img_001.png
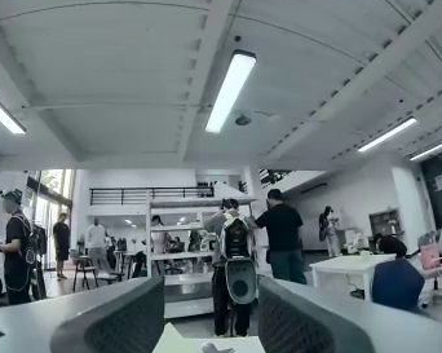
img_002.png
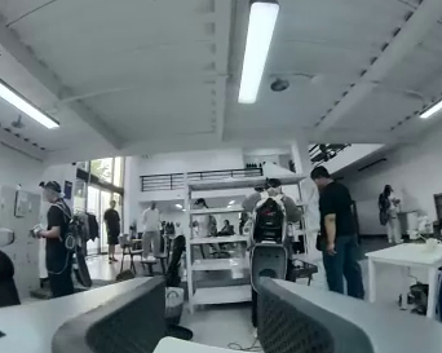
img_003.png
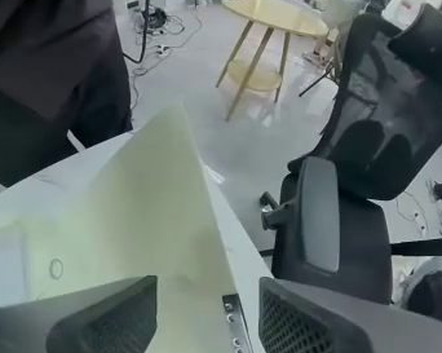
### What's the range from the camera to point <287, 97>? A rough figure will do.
1.6 m

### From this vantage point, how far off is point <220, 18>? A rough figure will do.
2.2 m

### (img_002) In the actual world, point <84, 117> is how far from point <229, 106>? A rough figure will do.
2.0 m

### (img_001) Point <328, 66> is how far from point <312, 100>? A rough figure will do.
0.6 m

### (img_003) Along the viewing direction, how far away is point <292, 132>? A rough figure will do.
1.4 m

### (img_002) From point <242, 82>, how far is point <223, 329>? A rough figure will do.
2.6 m

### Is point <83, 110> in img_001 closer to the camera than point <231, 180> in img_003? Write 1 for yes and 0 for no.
0

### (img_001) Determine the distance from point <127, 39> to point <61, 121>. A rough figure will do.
1.7 m

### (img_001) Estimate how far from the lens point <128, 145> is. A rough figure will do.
3.1 m

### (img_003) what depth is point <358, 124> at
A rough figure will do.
0.5 m

